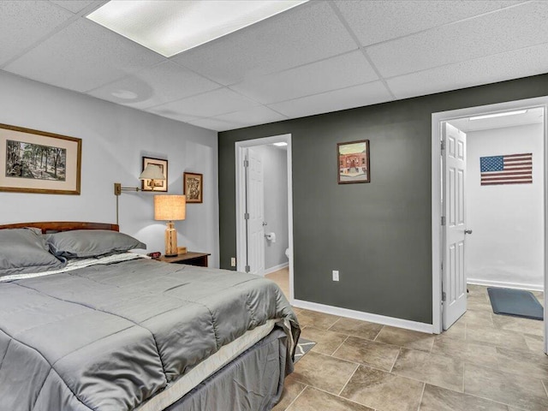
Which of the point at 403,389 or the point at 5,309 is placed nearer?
the point at 5,309

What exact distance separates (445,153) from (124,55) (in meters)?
2.98

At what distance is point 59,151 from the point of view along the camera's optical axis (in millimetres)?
2789

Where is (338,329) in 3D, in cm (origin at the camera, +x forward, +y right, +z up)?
(319, 67, -128)

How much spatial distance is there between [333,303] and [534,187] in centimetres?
347

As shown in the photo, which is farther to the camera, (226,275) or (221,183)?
(221,183)

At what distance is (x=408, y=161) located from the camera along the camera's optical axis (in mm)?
3186

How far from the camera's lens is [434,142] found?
9.95ft

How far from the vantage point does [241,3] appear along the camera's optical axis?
1815 mm

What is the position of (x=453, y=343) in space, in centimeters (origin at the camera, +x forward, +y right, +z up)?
(281, 164, -126)

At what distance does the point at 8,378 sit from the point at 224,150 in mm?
3671

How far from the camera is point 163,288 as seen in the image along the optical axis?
181 centimetres

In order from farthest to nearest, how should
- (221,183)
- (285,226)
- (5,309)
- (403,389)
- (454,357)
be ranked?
(285,226)
(221,183)
(454,357)
(403,389)
(5,309)

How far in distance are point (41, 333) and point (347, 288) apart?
9.74 feet

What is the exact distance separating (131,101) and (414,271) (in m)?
3.39

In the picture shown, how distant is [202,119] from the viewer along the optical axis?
388 cm

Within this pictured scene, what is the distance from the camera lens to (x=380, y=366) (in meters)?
2.43

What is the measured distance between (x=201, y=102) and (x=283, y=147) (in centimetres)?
326

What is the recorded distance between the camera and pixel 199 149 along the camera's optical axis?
4.27 meters

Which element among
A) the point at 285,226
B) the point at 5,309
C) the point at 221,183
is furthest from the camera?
the point at 285,226

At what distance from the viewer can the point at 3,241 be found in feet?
7.07

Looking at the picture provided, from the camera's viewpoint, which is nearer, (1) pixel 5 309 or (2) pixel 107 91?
(1) pixel 5 309

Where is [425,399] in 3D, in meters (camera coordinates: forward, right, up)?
(2.02, 1.00, -1.27)
